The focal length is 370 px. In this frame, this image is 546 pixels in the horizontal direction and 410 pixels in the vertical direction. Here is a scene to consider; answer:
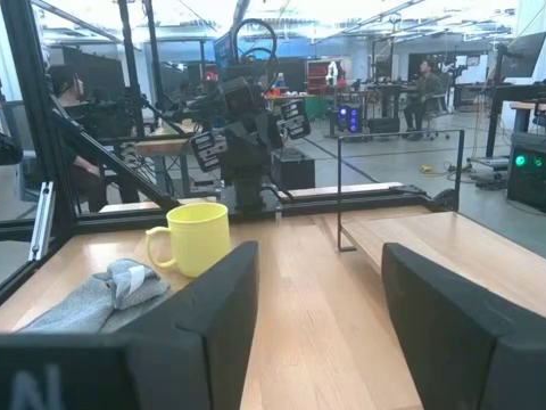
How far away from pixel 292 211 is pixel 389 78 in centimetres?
387.3

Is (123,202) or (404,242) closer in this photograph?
(404,242)

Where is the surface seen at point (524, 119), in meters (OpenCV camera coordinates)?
(1.923, -0.655, 2.758)

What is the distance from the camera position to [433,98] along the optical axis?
4.037m

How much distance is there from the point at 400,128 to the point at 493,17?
145.6cm

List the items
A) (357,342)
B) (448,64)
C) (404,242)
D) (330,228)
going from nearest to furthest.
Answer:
(357,342), (404,242), (330,228), (448,64)

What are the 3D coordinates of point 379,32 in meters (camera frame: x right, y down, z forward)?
(1.163, -1.880, 3.994)

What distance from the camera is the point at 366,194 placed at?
795 mm

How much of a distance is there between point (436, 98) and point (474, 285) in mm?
4494

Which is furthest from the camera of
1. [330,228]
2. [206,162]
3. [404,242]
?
[330,228]

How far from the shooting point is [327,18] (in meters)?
3.886

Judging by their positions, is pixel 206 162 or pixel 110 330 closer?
pixel 110 330

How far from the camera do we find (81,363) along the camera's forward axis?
3.5 cm

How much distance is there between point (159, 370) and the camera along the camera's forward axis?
44mm

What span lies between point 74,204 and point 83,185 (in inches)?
1.72

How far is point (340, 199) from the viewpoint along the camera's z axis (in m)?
0.749

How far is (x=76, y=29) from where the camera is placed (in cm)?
313.2

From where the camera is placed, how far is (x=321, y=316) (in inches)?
16.95

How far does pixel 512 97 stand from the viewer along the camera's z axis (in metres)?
2.930

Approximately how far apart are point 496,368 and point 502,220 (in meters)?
2.860

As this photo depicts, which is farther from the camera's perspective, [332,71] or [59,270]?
[332,71]

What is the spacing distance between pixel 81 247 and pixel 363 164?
326.8cm

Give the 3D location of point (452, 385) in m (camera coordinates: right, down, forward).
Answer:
(0.034, 0.035, 0.069)
